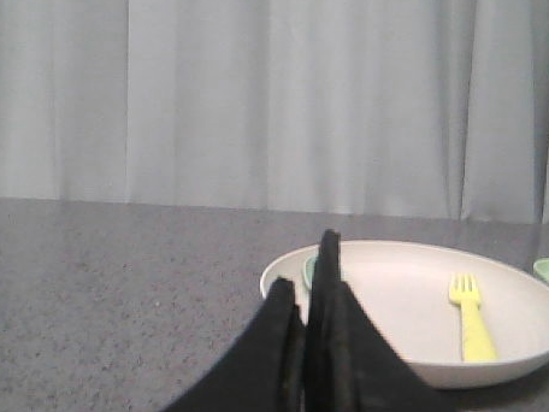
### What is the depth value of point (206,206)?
Approximately 77.9 centimeters

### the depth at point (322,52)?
Approximately 72.4 centimeters

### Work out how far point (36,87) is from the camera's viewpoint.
Approximately 75.0 centimeters

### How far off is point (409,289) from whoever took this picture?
Approximately 50.0 centimeters

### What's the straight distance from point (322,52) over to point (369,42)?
Approximately 5.9 centimeters

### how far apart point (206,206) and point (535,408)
Approximately 51.3 centimeters

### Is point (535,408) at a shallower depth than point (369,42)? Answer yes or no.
Yes

